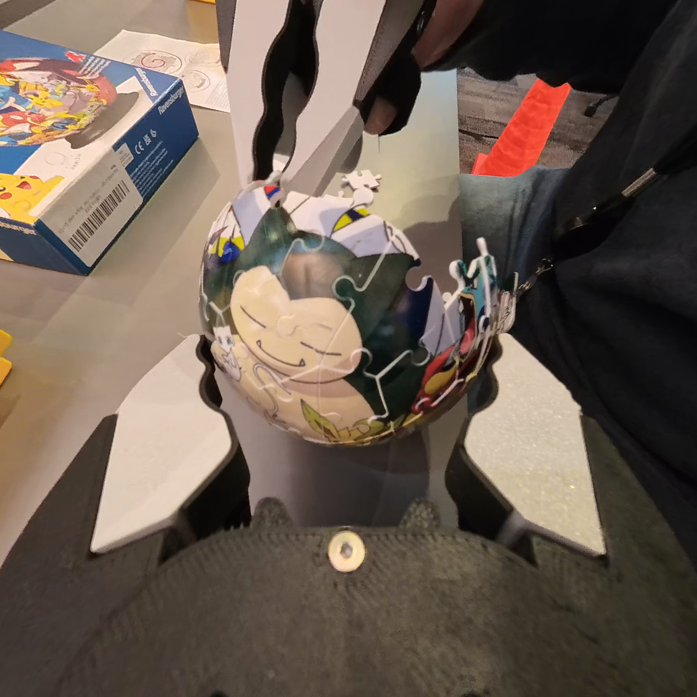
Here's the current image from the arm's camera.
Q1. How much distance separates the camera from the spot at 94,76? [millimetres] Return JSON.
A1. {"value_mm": 243}

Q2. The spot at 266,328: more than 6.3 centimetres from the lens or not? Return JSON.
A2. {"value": true}

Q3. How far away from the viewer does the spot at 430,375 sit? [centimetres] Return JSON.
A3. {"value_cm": 8.9}

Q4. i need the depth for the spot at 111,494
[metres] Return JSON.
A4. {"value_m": 0.061}

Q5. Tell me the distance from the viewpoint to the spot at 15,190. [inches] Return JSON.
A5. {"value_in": 7.2}

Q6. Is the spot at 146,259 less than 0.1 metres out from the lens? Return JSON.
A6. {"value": false}

